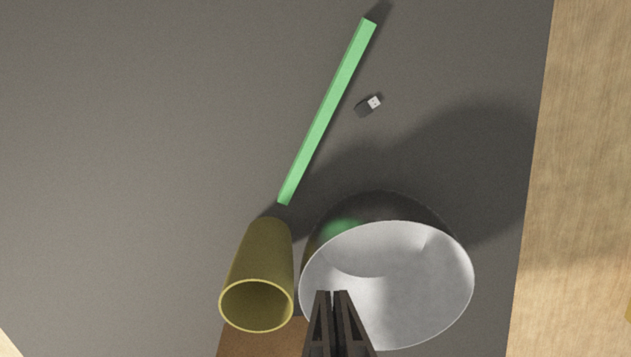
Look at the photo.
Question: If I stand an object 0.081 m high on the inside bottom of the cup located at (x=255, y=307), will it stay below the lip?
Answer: Yes

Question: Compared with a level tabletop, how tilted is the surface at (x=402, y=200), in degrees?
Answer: 81°

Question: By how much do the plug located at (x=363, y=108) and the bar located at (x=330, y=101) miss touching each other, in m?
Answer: 0.024 m

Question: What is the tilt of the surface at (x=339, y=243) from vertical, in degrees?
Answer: 90°

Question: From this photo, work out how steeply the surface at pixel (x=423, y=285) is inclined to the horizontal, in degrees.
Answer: 74°

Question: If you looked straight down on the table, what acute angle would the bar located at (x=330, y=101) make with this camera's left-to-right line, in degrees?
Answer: 65°

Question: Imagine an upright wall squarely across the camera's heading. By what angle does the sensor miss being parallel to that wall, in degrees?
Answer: 62°

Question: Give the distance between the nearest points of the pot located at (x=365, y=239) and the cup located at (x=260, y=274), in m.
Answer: 0.005 m

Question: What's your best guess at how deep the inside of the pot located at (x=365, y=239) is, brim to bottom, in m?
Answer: 0.112 m

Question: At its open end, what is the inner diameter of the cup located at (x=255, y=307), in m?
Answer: 0.082 m

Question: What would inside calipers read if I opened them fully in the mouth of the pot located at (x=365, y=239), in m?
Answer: 0.211 m

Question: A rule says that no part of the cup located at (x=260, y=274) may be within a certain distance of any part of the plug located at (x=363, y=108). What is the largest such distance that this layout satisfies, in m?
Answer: 0.187 m

